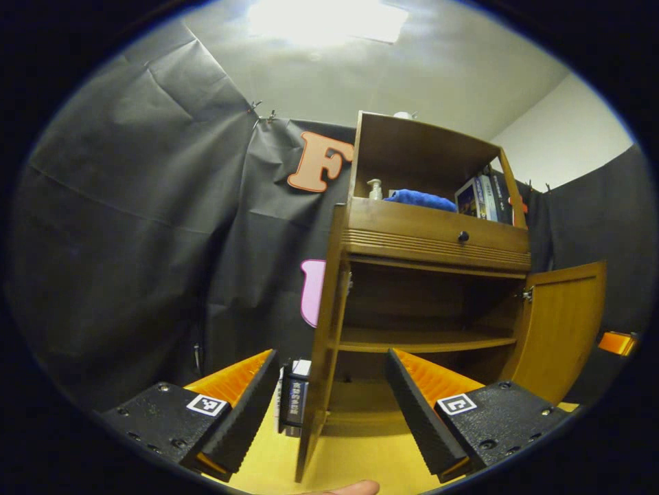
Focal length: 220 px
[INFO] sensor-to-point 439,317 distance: 72.5 cm.
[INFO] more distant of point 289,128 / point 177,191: Point 289,128.
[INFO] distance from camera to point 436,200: 49.9 cm.
